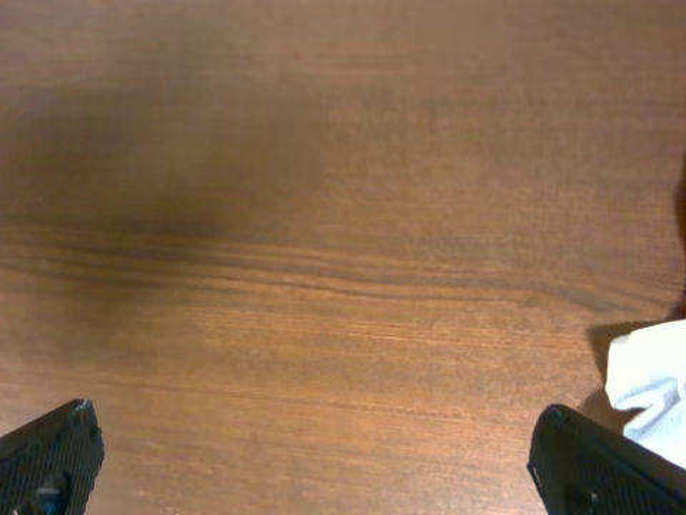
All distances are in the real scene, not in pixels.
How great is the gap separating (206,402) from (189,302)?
0.069m

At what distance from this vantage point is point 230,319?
0.312m

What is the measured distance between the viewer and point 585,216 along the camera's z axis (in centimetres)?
32.6

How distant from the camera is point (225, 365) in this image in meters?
0.302

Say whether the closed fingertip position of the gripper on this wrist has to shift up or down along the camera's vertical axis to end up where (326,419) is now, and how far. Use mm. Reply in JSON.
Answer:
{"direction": "down", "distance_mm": 67}

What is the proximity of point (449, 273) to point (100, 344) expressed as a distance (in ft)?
0.800

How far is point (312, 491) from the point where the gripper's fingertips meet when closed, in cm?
21.1

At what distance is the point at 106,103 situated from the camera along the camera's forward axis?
375mm

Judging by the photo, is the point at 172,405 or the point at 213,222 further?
the point at 213,222

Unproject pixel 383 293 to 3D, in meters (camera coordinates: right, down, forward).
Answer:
(0.027, 0.024, 0.314)

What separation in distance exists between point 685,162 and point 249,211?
31.0 cm

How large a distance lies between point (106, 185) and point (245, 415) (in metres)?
0.207

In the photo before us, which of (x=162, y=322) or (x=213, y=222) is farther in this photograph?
(x=213, y=222)

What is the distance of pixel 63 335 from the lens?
0.313 meters

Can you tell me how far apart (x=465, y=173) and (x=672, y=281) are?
0.488ft

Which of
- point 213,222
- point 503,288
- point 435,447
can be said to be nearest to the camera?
point 435,447

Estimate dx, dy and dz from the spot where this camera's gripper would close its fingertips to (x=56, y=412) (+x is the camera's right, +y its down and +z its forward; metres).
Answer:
(-0.046, -0.007, -0.015)

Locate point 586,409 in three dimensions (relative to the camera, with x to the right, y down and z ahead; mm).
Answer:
(146, 91, 286)

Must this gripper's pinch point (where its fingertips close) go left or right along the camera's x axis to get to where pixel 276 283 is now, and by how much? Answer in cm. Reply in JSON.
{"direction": "left", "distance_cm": 4.1}

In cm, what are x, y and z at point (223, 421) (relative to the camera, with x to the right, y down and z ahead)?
(-7.6, 10.4, 29.1)

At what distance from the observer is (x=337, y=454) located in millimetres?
283

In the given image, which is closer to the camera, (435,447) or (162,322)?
(435,447)

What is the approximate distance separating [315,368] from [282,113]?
7.81 inches

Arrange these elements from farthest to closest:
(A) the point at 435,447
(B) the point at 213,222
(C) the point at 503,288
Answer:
(B) the point at 213,222 → (C) the point at 503,288 → (A) the point at 435,447

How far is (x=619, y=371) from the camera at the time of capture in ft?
0.957

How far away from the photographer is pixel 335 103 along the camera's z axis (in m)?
0.365

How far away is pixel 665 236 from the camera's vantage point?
320mm
